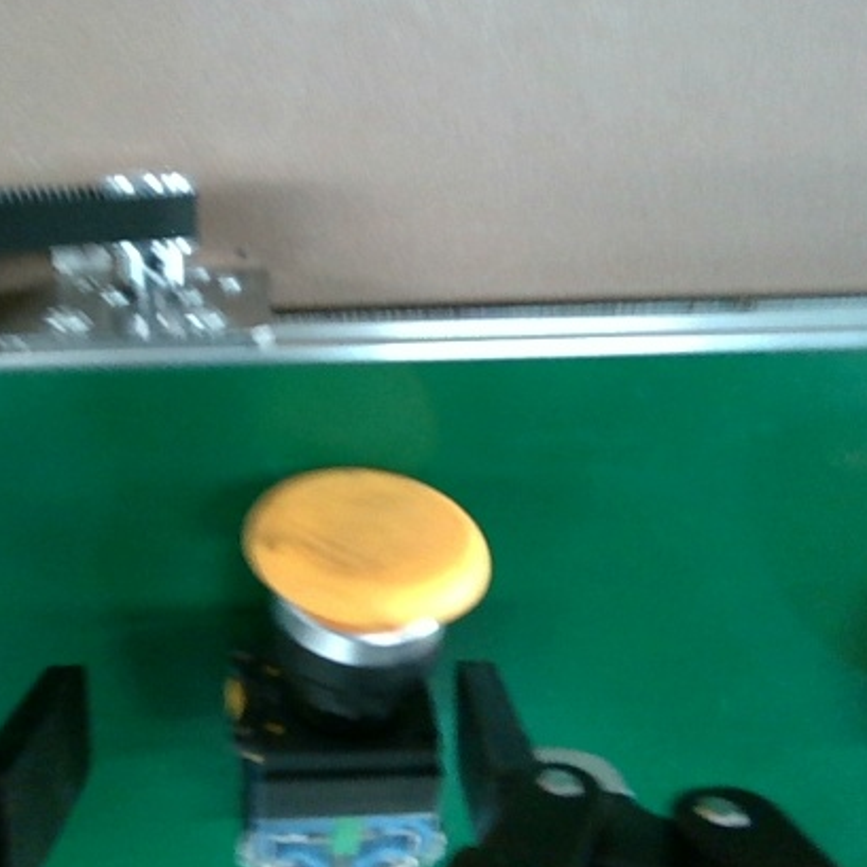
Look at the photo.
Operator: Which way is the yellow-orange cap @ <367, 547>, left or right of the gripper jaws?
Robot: Right
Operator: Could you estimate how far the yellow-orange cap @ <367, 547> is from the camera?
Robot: Around 0.138 metres
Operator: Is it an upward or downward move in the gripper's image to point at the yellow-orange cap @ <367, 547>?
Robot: Up
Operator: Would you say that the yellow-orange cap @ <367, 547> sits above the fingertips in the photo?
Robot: Yes
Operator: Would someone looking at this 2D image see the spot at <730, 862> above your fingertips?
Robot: No
